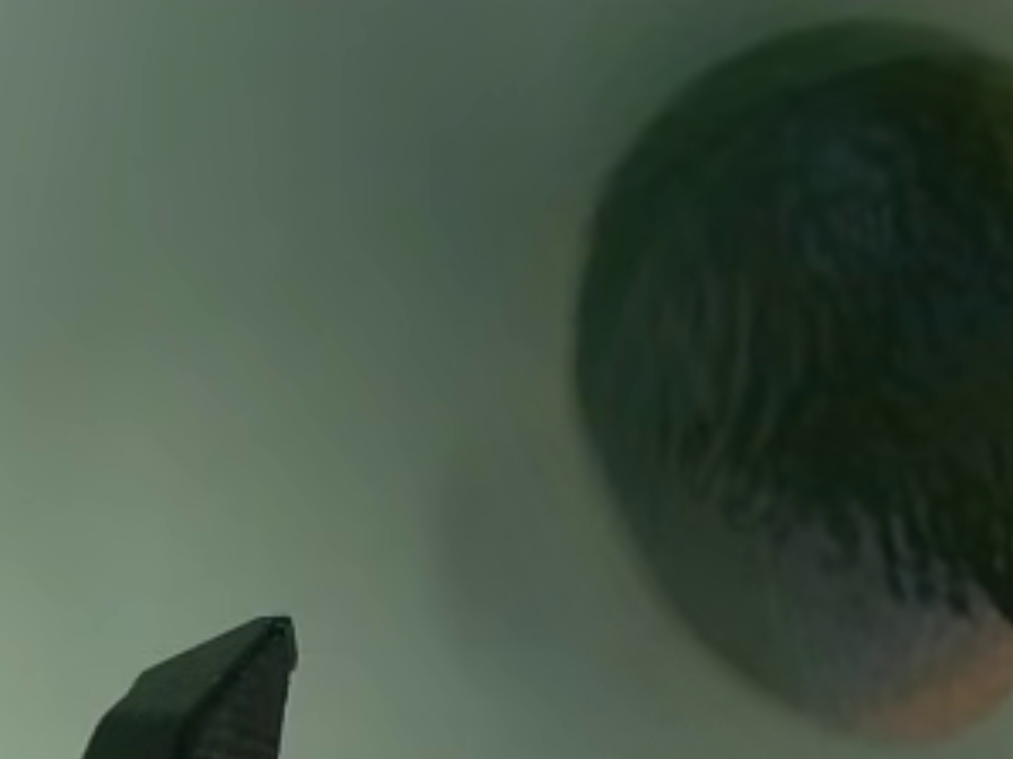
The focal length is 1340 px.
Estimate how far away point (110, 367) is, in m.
0.145
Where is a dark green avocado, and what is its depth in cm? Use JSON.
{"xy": [872, 313], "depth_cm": 13.5}
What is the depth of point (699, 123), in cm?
15.2
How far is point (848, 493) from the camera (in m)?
0.140
